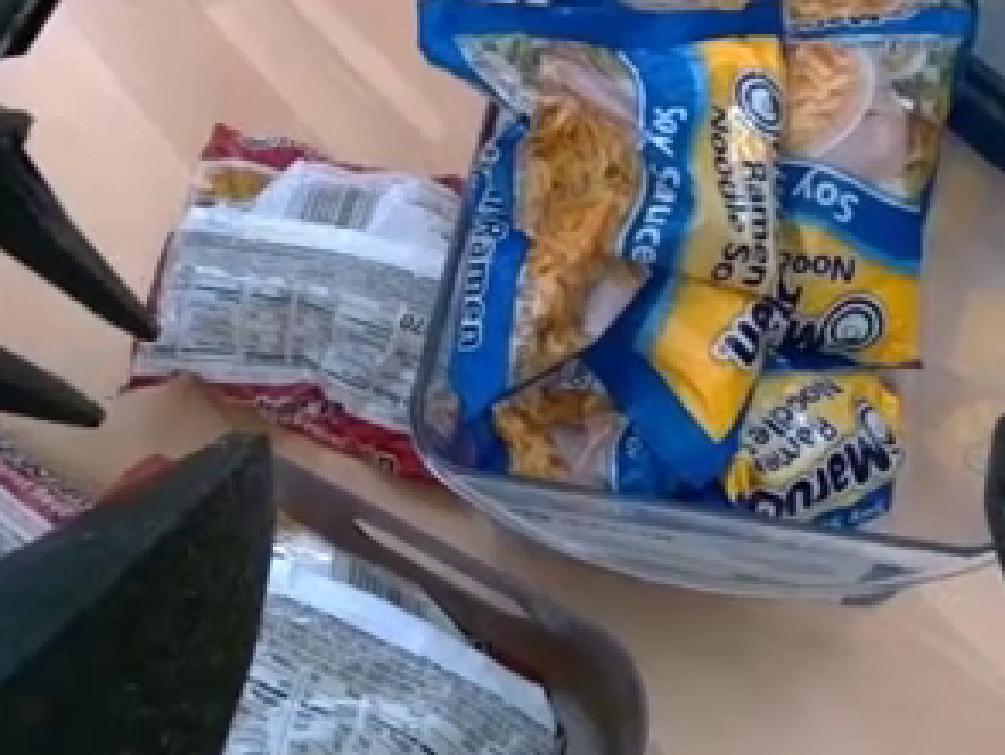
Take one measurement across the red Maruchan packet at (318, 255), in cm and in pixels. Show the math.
Actual span ≈ 9.7 cm
Endpoints: (279, 422), (340, 163)
Span in the image = √((340 − 279)² + (422 − 163)²) = 266 px
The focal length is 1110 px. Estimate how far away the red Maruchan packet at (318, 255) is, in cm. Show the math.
Depth = focal length × actual span ÷ span in the image = 1110 × 9.7 ÷ 266 = 40.5 cm
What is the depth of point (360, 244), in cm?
37.9
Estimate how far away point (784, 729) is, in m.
0.332
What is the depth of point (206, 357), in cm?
36.9
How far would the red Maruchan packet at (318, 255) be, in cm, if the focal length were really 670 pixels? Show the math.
Depth = focal length × actual span ÷ span in the image = 670 × 9.7 ÷ 266 = 24.4 cm
